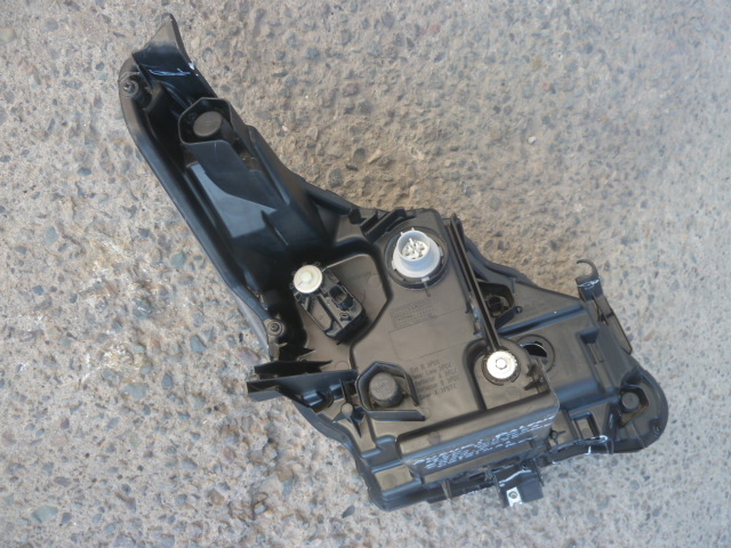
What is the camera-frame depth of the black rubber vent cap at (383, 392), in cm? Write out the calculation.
Edge pixels: (385, 372), (385, 408)
True size across the line of sight ≈ 3.9 cm
Apparent size = 408 − 372 = 36 px
Focal length ≈ 530 px
Distance from the camera = focal length × true size / apparent size = 530 × 3.9 / 36 = 57.4 cm
